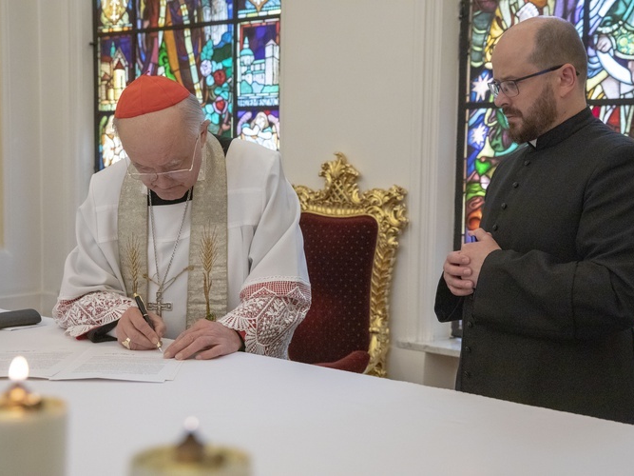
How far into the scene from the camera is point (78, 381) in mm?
2257

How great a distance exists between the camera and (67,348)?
2.67m

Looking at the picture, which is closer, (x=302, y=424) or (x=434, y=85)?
(x=302, y=424)

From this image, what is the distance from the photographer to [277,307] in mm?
2851

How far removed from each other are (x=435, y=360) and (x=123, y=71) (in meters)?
3.28

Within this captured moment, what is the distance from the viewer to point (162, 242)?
3175 millimetres

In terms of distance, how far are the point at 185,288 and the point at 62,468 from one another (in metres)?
2.26

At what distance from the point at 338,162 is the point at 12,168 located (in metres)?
2.70

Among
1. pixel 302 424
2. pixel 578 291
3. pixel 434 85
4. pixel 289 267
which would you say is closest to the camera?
pixel 302 424

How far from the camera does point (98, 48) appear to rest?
628 cm

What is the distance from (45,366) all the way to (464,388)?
1.34 meters

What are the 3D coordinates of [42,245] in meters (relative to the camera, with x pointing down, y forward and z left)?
(0.05, 6.30, 2.11)

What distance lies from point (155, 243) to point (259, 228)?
415mm

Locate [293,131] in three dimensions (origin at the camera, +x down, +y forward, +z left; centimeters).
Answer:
(-65, 503, 15)

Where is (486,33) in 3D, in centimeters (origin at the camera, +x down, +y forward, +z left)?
(-115, 463, -96)

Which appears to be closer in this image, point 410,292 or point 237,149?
point 237,149

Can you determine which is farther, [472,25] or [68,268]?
[472,25]

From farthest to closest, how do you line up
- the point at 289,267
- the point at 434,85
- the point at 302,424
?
the point at 434,85, the point at 289,267, the point at 302,424

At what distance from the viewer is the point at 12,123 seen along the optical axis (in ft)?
19.8

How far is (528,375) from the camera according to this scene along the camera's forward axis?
256 cm

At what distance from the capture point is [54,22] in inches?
244

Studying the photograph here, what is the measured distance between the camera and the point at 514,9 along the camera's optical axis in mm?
4528

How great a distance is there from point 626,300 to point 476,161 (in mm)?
2470
